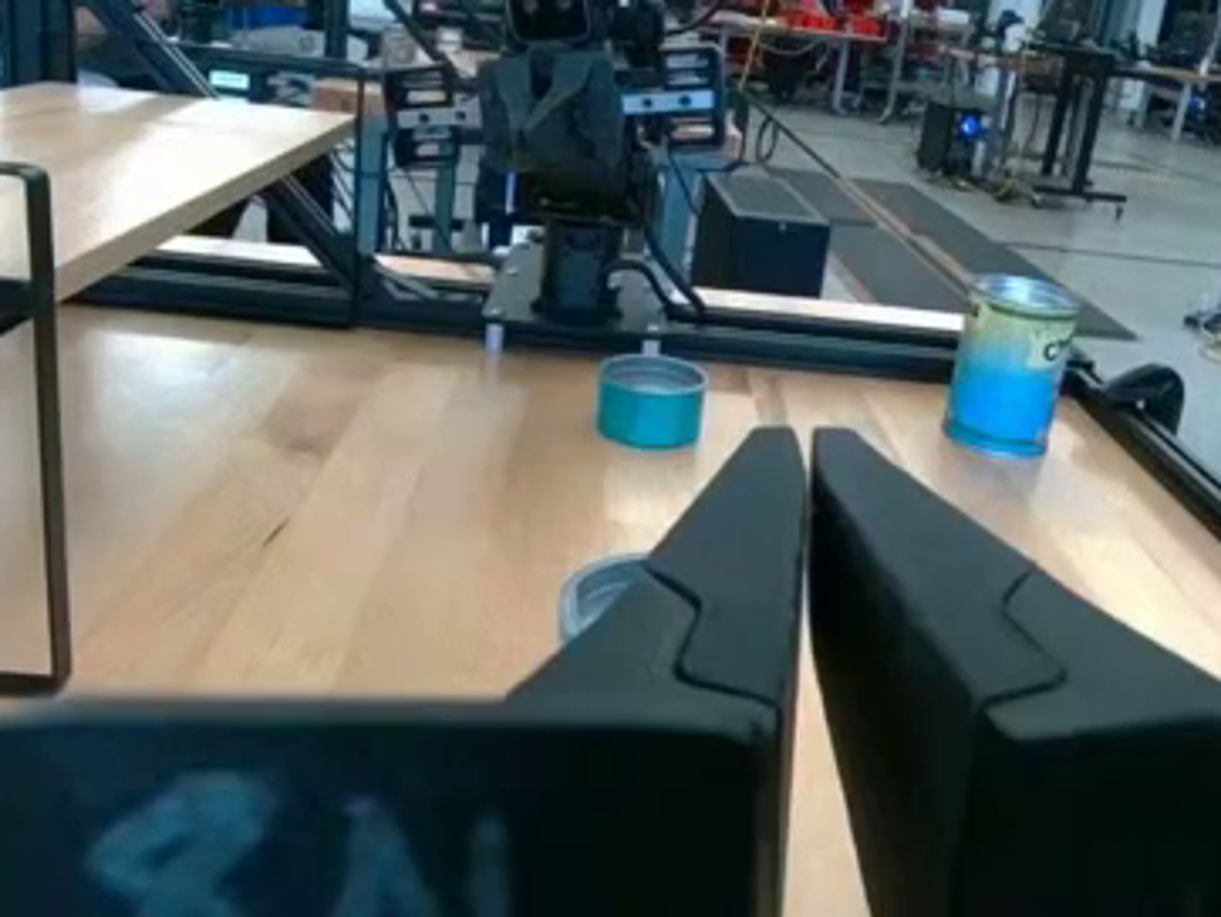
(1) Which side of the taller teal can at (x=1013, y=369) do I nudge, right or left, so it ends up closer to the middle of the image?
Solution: Right
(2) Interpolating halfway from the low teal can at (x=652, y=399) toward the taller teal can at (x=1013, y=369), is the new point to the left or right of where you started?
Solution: Right
